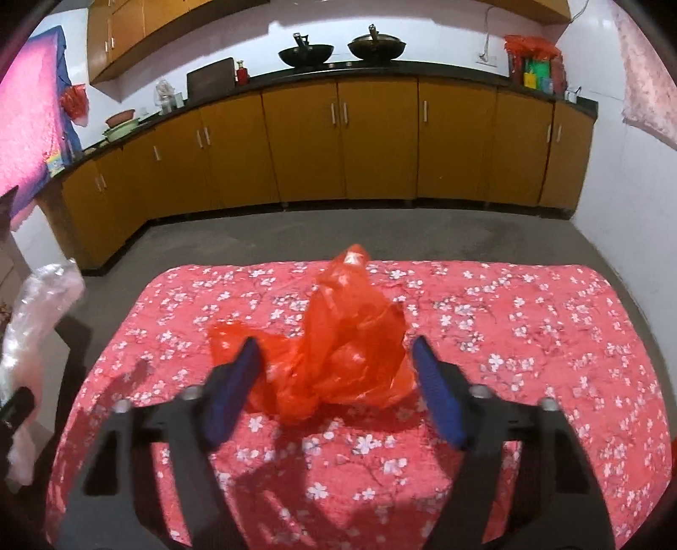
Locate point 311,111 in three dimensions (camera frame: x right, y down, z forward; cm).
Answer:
(-12.3, -79.3, 107.3)

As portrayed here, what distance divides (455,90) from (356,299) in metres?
1.317

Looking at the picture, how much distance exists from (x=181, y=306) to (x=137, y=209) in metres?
1.880

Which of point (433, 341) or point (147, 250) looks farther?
point (147, 250)

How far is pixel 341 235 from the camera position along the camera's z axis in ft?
4.023

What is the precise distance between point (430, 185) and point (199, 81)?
1.790 m

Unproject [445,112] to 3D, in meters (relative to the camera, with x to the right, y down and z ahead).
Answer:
(0.517, -0.779, 0.988)

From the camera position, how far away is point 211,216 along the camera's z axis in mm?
1570

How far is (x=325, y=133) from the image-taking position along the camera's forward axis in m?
1.144

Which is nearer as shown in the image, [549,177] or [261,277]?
[261,277]

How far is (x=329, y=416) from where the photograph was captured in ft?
0.442

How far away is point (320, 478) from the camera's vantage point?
4.17 inches

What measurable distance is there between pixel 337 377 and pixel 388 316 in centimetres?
3.2

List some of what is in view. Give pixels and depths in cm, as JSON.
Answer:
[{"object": "crumpled red plastic bag", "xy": [334, 351], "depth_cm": 9.4}, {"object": "red floral tablecloth", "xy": [529, 339], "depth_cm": 15.2}]

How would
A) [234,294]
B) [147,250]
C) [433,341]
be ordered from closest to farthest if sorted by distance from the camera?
[433,341], [234,294], [147,250]

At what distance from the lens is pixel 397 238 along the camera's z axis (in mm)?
1166

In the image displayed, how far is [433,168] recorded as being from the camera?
119.3 cm

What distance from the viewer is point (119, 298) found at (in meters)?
1.043
